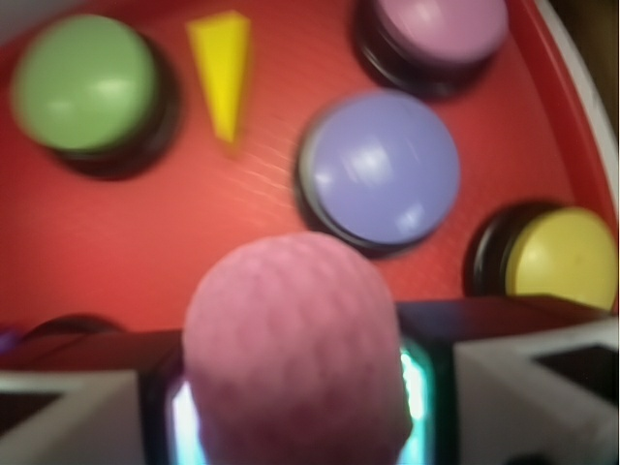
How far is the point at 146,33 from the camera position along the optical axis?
179mm

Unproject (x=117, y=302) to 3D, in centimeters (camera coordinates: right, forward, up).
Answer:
(-10.0, 17.8, -3.7)

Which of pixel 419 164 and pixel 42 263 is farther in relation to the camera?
pixel 42 263

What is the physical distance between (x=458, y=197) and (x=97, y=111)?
0.645ft

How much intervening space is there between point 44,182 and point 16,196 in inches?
0.78

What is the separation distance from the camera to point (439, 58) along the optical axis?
15.3cm

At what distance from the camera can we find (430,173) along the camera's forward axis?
0.480ft

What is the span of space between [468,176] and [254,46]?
14.6 centimetres

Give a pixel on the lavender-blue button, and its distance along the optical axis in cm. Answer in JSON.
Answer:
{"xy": [380, 170], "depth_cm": 14.5}

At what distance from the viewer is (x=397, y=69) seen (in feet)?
0.547

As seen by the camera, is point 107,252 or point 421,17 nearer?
point 421,17

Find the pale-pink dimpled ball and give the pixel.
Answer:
(295,344)

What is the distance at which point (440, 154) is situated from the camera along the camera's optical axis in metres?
0.147

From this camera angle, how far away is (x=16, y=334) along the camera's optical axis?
17.1 cm

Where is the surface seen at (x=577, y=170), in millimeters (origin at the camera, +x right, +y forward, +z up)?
(174, 181, 41)

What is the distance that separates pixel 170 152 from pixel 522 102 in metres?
0.214

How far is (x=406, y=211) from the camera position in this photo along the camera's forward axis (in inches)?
5.79

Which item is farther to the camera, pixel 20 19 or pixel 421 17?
pixel 20 19

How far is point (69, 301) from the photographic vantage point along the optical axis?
0.580ft
